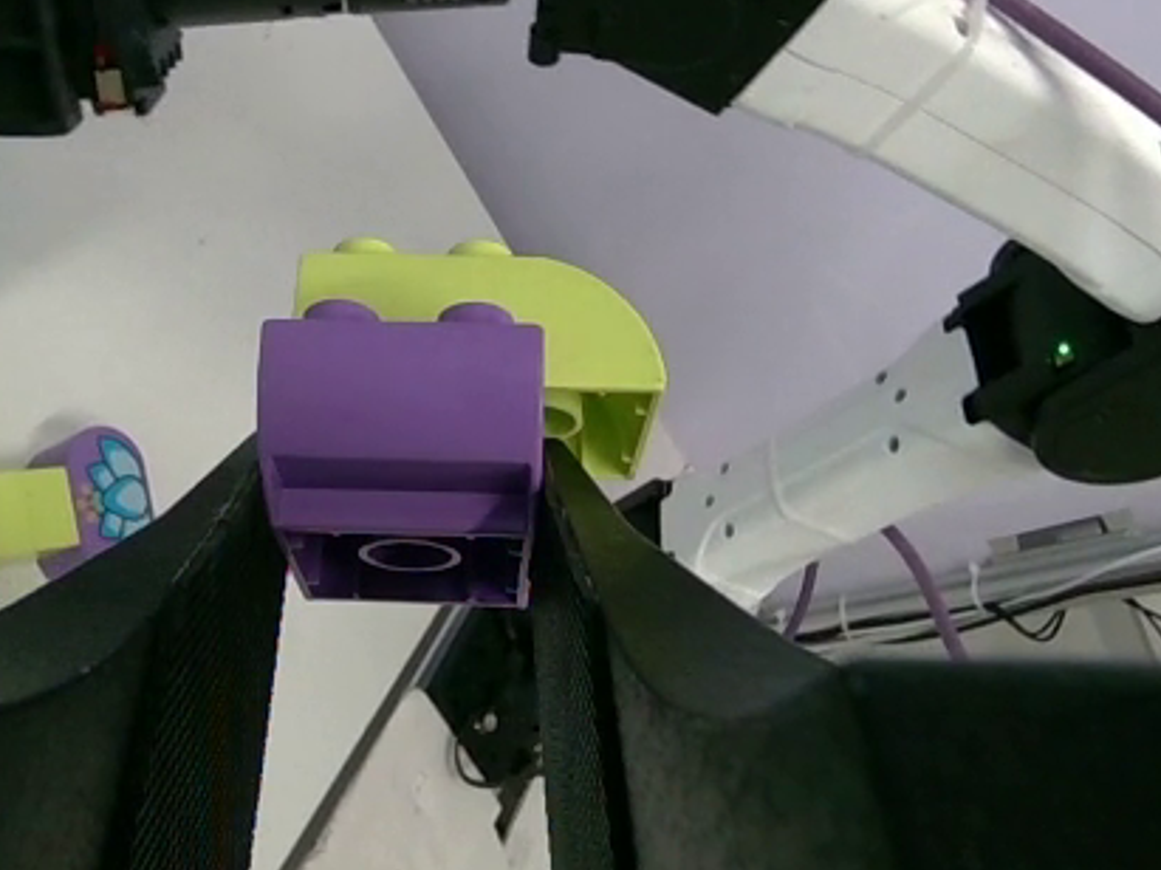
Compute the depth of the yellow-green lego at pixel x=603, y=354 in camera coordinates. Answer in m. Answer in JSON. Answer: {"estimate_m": 0.140}
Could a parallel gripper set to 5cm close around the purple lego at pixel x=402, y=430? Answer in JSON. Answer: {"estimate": true}
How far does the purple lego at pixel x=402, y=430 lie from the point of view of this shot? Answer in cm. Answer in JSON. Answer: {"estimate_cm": 12.0}
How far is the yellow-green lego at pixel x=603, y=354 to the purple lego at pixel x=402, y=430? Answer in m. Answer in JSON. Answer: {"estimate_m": 0.032}
